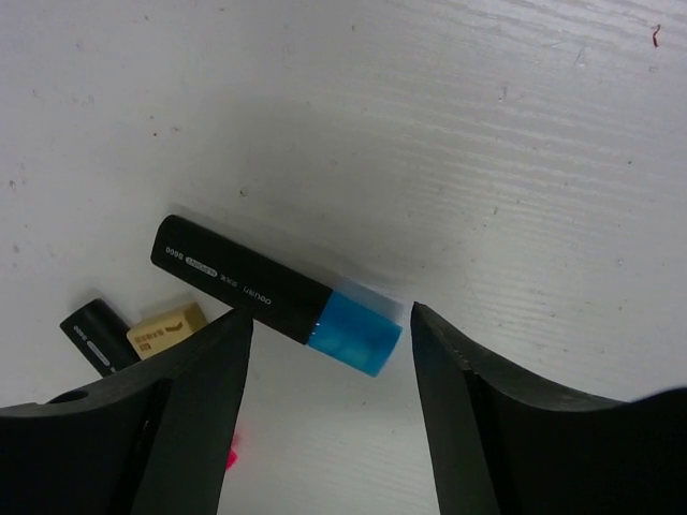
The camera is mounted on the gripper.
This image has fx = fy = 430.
To bring the tan eraser into the middle of the view after focusing on the blue cap located at column 351, row 333, should I tell the operator to pan left or right?

Left.

In the camera view, is neither 'the gripper is left of the tan eraser' nor 'the tan eraser is right of the gripper' false?

No.

